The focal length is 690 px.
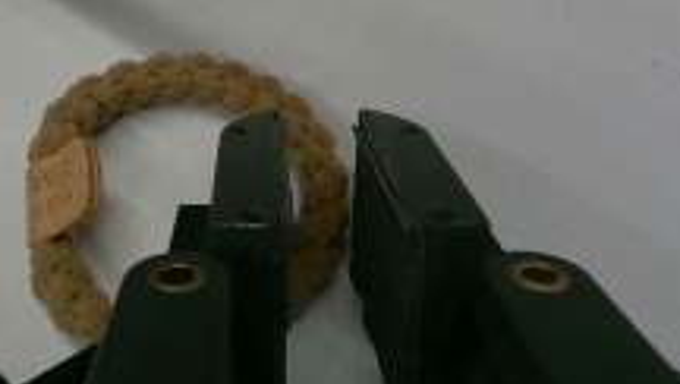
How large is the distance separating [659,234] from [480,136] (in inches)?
1.22

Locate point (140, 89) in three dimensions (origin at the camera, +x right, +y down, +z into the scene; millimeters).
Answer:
(-37, -19, 121)

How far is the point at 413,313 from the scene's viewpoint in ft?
0.25

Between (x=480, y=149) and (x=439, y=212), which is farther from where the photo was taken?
(x=480, y=149)

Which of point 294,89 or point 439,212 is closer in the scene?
point 439,212

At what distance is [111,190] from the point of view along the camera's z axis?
0.12m

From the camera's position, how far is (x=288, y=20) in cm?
13.3

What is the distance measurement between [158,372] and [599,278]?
78 millimetres

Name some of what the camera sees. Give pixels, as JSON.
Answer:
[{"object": "tan braided fabric ring", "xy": [184, 187]}]

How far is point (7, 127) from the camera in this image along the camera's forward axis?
12.4 centimetres

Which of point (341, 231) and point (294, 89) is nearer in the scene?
point (341, 231)

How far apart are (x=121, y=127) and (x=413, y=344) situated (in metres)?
0.07

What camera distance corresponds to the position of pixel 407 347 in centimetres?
7.8

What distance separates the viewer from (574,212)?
11.6 centimetres

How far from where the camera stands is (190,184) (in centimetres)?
11.9

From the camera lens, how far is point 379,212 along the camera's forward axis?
0.08 meters

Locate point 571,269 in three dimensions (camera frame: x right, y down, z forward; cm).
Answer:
(2.2, 0.7, 7.1)
